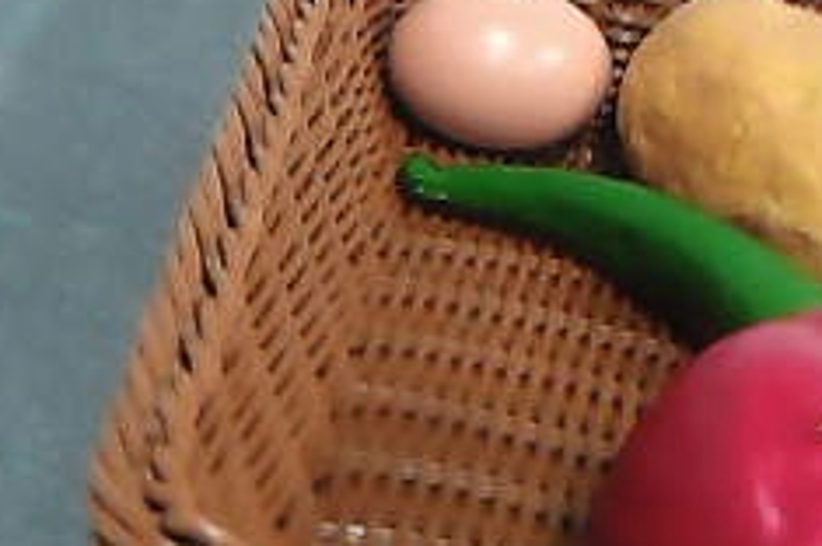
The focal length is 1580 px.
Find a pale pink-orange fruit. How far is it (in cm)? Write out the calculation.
Position in the image: (494, 64)
Edge pixels: (390, 66), (610, 66)
Size in the image = 610 - 390 = 220 px
Actual size ~ 5.7 cm
Depth = focal length * actual size / size in the image = 1580 * 5.7 / 220 = 40.9 cm
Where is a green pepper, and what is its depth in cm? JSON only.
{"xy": [652, 243], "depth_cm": 36.5}
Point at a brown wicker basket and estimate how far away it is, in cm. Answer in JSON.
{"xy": [253, 460], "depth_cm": 26.2}
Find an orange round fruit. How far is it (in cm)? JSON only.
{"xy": [792, 131], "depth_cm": 37.2}
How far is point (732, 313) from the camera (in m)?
0.345
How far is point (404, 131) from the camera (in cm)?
41.3
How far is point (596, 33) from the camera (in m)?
0.412
